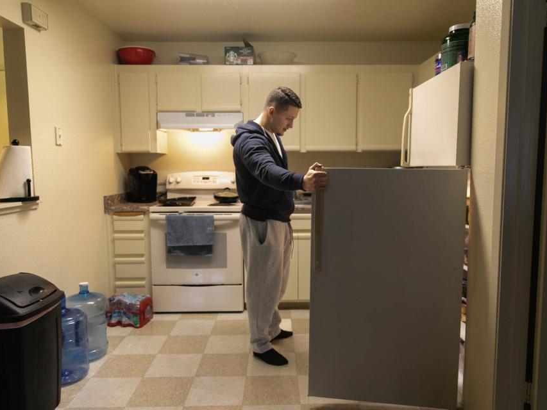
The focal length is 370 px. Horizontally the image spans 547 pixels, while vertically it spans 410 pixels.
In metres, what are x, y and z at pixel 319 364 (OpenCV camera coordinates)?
(0.20, 0.69, 1.59)

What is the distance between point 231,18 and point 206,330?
2329mm

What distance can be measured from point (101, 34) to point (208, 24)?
32.8 inches

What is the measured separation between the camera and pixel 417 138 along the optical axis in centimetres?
188

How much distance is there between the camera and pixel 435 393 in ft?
5.08

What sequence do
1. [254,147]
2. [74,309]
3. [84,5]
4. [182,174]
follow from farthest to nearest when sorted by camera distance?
[182,174] → [84,5] → [74,309] → [254,147]

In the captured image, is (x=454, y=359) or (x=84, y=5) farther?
(x=84, y=5)

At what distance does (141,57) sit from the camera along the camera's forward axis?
3127 mm

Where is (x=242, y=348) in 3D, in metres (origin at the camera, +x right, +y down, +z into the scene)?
(-0.19, 0.90, 2.31)

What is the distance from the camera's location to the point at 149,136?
3126mm

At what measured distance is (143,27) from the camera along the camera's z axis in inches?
120

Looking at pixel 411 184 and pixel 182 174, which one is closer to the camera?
pixel 411 184

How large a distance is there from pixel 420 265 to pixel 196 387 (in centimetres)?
127

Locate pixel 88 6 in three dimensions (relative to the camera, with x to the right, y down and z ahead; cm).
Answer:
(-129, -139, 262)

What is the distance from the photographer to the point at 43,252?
2157 millimetres

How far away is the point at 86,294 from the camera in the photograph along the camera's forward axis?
7.76ft

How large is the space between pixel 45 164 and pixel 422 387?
2300 mm

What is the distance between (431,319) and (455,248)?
31 cm

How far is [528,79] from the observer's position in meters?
1.20

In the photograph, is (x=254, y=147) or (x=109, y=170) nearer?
(x=254, y=147)

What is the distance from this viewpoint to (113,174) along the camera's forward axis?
10.2 ft

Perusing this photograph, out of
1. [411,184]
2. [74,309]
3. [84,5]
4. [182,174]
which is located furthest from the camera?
[182,174]

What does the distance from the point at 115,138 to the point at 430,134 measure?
2515mm
